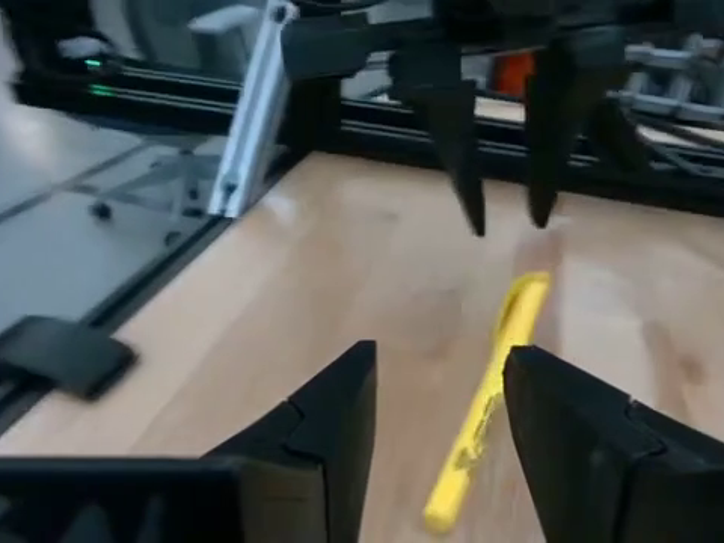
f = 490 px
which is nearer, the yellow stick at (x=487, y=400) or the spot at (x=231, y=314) the yellow stick at (x=487, y=400)
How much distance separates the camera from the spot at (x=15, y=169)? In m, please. 2.187 m
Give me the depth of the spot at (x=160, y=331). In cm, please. 21.1 cm
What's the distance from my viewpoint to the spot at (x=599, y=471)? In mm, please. 64 mm
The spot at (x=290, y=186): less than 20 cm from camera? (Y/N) N
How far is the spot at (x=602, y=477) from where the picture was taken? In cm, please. 6.3 cm
